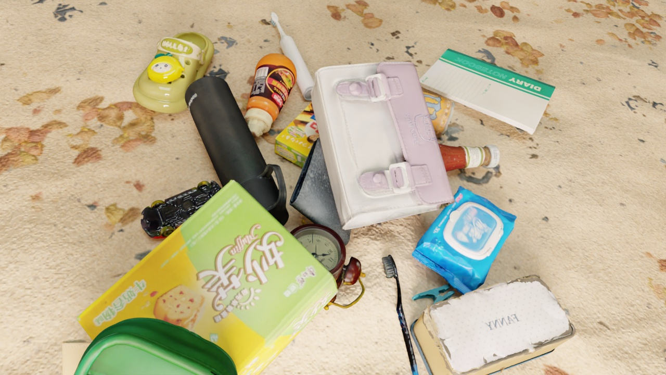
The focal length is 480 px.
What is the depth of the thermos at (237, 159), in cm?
64.2
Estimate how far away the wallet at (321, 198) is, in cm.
63.5
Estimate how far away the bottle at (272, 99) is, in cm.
72.8
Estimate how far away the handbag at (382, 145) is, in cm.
60.9
